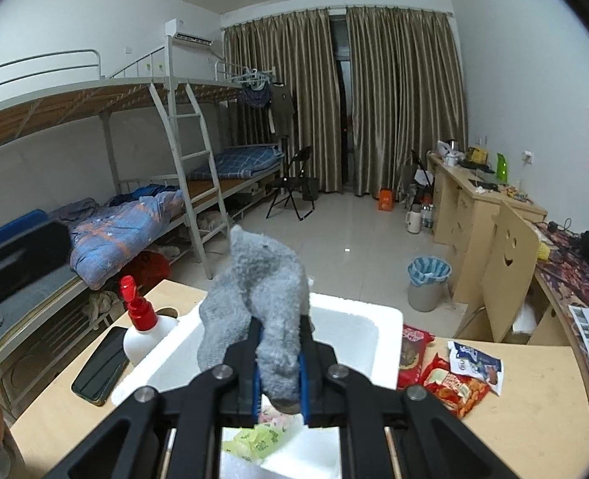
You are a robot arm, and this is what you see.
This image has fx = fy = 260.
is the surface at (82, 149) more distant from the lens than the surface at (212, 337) Yes.
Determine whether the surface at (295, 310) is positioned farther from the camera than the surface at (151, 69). No.
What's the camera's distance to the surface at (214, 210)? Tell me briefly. The camera is 2.37 m from the surface at (214, 210).
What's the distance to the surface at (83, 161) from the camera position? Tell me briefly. I'd say 1.64 m.
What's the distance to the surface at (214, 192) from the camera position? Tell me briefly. The camera is 1.86 m from the surface at (214, 192).
